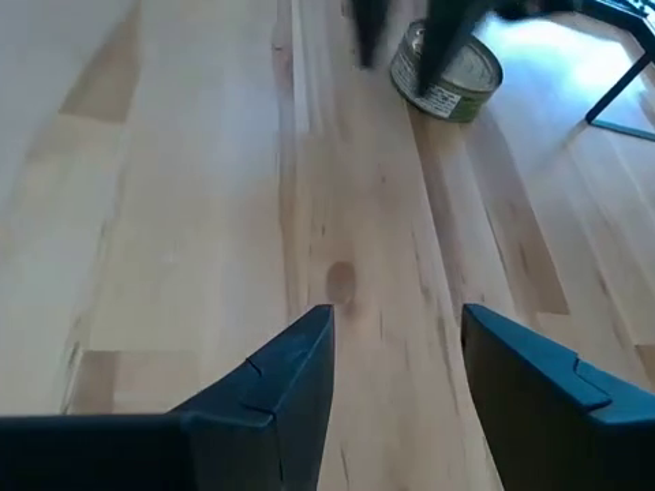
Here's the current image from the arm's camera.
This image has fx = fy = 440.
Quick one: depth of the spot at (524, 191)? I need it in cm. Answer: 32.2 cm.
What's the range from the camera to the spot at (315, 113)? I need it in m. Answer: 0.298 m.
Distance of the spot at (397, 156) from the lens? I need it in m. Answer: 0.300 m.
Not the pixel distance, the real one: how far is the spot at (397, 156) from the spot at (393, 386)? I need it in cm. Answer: 15.8 cm.
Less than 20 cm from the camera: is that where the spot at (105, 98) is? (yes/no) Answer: No.
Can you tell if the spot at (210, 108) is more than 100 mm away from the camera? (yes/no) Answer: Yes.
